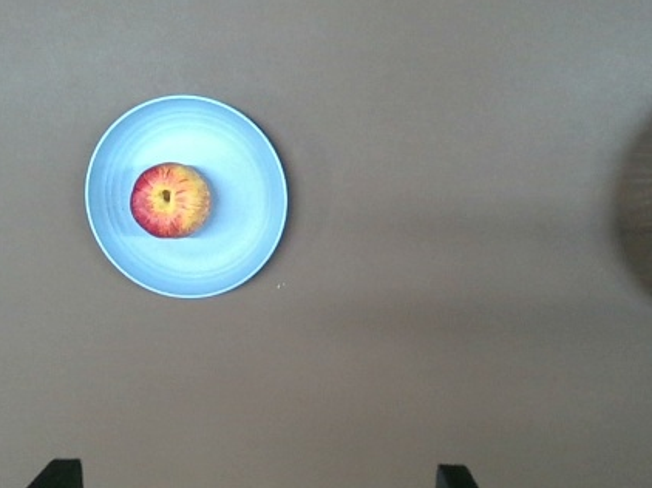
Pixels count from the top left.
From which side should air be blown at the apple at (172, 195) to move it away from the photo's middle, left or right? right
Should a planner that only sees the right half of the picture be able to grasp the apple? no
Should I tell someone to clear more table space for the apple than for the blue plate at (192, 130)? no
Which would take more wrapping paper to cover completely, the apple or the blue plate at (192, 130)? the blue plate
